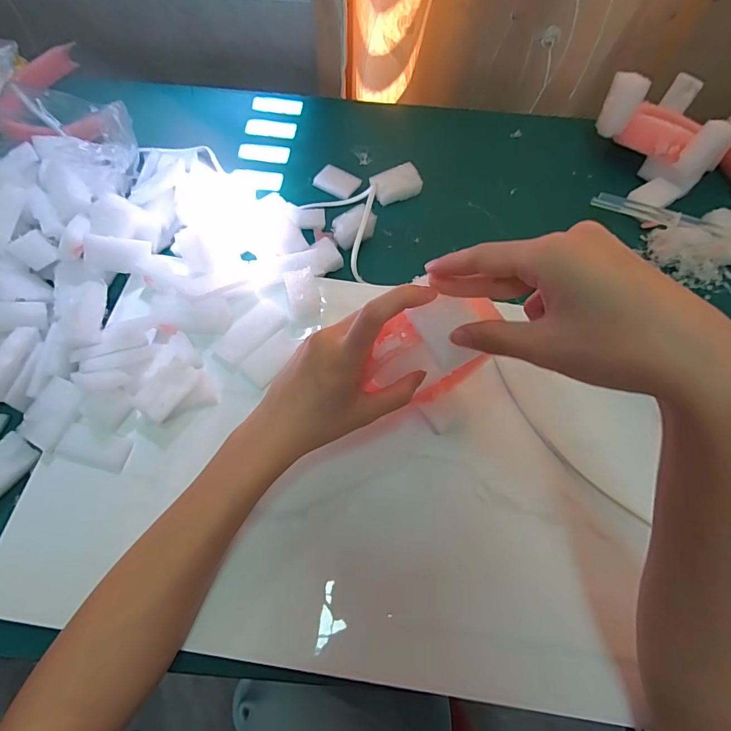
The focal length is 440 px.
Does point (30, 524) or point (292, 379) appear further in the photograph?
point (30, 524)

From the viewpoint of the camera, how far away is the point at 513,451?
1.113 ft

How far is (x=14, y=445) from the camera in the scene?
32.3cm

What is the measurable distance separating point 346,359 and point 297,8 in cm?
56.3

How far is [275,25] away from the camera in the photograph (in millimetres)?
593

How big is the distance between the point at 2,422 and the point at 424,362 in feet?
1.072

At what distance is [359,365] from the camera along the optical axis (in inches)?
10.11

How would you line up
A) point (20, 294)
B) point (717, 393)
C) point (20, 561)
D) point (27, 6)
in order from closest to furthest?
point (717, 393) → point (20, 561) → point (20, 294) → point (27, 6)

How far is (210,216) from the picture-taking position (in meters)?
0.422

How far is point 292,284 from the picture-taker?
38.0 centimetres

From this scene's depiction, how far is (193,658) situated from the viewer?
27.1 centimetres

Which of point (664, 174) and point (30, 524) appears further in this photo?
point (664, 174)

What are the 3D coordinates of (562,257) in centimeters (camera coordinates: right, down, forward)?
(7.8, -4.3, 17.6)

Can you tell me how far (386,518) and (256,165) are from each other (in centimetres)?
39.6

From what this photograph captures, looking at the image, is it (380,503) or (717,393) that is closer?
(717,393)

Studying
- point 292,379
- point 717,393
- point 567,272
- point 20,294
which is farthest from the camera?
point 20,294

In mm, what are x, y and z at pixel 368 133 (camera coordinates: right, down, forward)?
(4, -272, 520)

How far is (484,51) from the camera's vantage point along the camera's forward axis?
60.2 centimetres

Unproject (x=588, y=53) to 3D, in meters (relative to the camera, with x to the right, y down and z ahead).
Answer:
(0.294, -0.411, 0.583)

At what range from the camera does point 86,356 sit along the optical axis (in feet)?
1.111

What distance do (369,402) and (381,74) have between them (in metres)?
0.449

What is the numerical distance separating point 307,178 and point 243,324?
7.93 inches

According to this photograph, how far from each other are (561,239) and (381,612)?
24.9cm
